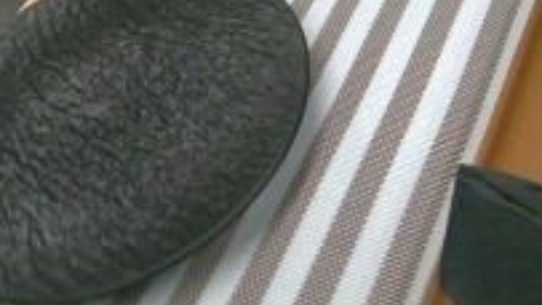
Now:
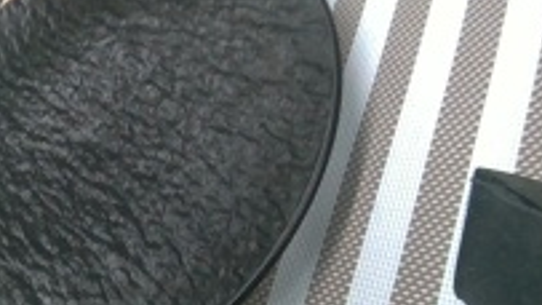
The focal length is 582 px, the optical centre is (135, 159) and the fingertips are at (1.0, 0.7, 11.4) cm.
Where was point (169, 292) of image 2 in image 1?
[151, 233]
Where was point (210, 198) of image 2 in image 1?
[193, 170]
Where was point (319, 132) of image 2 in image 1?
[284, 133]
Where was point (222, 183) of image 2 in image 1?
[205, 160]
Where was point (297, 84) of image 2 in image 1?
[274, 97]
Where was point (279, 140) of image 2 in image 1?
[253, 135]
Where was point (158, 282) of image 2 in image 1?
[144, 225]
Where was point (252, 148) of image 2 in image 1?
[232, 138]
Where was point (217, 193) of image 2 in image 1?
[200, 167]
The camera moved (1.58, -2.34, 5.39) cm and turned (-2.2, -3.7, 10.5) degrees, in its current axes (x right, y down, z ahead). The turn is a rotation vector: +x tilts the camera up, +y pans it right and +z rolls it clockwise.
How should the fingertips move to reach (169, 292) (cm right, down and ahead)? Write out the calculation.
In image 1: (151, 233)
Lens distortion: small
Corrected for the turn = (151, 233) rotated by (2.2, 3.7, -10.5) degrees = (200, 203)
Shift in y = 203 - 292 = -89 px
Pixels from centre = 203 - 159 = 44 px
Depth = (focal length * move down - pixels from centre * move ahead) / shift = (582 * (-2.34) - 44 * 5.39) / (-89) = (-1361.88 - 237.16) / (-89) = -1599.04 / (-89) = 18.0 cm
Right of the camera = (x - centre x) * depth / focal length = (169 - 135) * 18.0 / 582 = 1.1 cm
Down from the camera = (y - centre y) * depth / focal length = (292 - 159) * 18.0 / 582 = 4.1 cm
From the fingertips = (right, down, depth) - fingertips = (1.1, 4.1, 18.0) - (1.0, 0.7, 11.4) = (0.1, 3.4, 6.6) cm
Between the fingers? no
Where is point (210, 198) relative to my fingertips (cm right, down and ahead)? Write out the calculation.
In image 1: (193, 170)
Lens distortion: small
Corrected for the turn = (193, 170) rotated by (2.2, 3.7, -10.5) degrees = (230, 133)
Shift in y = 133 - 198 = -65 px
Pixels from centre = 133 - 159 = -26 px
Depth = (focal length * move down - pixels from centre * move ahead) / shift = (582 * (-2.34) - (-26) * 5.39) / (-65) = (-1361.88 - (-140.14)) / (-65) = -1221.74 / (-65) = 18.8 cm
Right of the camera = (x - centre x) * depth / focal length = (210 - 135) * 18.8 / 582 = 2.4 cm
Down from the camera = (y - centre y) * depth / focal length = (198 - 159) * 18.8 / 582 = 1.3 cm
From the fingertips = (right, down, depth) - fingertips = (2.4, 1.3, 18.8) - (1.0, 0.7, 11.4) = (1.4, 0.6, 7.4) cm
Between the fingers? no
